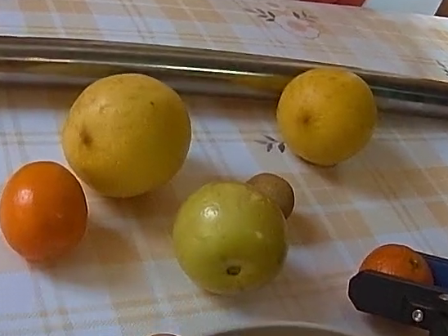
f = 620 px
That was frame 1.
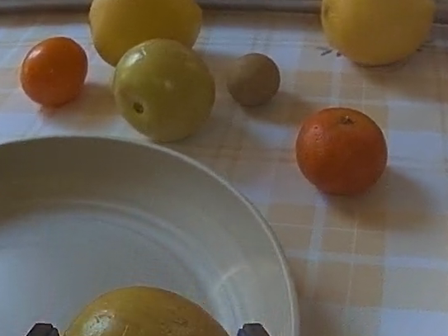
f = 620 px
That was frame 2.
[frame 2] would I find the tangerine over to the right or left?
right
